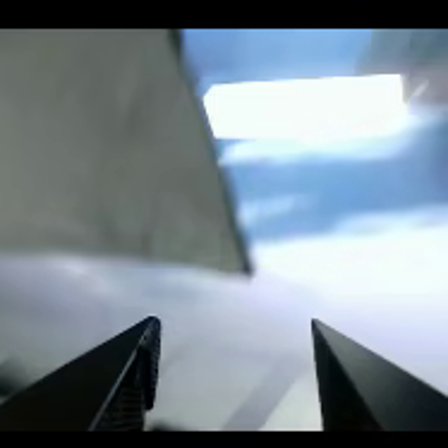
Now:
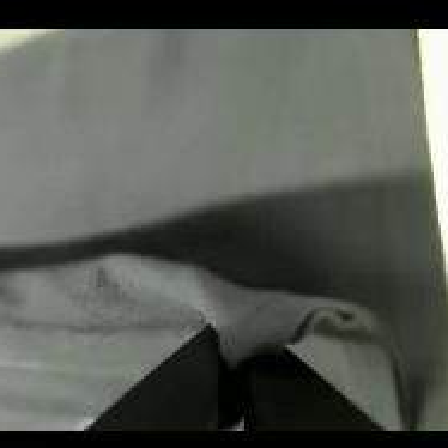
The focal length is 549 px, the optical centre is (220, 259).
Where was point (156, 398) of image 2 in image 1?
on the gripper
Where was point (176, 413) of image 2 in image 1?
on the gripper
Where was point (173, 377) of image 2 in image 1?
on the gripper
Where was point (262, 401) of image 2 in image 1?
on the gripper
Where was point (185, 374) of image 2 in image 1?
on the gripper
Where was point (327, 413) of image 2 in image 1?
on the gripper
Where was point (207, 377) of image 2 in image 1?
on the gripper
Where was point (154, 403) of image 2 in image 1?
on the gripper
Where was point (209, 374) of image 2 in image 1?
on the gripper
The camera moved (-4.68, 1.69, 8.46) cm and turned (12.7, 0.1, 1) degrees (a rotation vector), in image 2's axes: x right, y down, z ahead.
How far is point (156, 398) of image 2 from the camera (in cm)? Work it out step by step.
Match in image 1: it moves with the camera, so can't triangulate
Estimated depth ≈ 10.9 cm
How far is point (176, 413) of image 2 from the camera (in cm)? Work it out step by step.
Match in image 1: it moves with the camera, so can't triangulate
Estimated depth ≈ 10.4 cm
